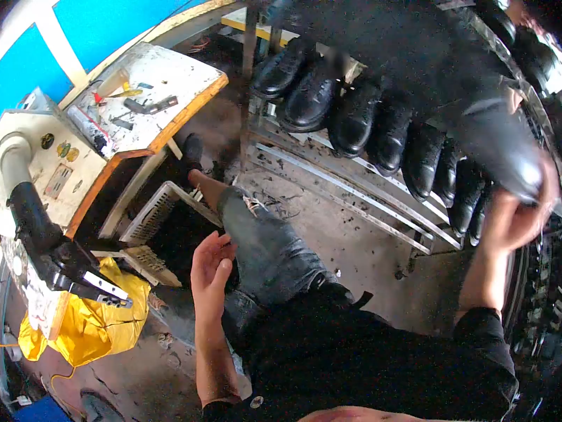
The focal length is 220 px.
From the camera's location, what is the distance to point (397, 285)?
1180 mm

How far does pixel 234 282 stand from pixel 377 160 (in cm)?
47.4

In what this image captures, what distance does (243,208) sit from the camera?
2.159 ft

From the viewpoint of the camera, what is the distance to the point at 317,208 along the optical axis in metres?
1.267

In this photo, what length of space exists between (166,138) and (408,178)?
2.052 ft

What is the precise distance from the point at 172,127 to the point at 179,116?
30mm

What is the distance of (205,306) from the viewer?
33.9cm

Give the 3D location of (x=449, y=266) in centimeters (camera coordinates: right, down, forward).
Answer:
(100.7, 32.7, 95.2)

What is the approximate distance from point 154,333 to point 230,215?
3.071ft

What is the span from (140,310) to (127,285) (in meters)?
0.164

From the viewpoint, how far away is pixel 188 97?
1.486 feet

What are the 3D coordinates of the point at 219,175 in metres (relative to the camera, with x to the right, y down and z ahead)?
(-0.364, -0.209, 1.236)

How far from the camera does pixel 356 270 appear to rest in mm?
1214

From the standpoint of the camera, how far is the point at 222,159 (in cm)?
122.1

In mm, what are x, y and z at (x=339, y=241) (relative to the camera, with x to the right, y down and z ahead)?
(344, 179, 1222)

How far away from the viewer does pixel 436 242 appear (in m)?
1.001

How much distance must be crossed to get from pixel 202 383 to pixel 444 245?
4.291 ft

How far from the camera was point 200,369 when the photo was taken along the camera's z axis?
328 mm
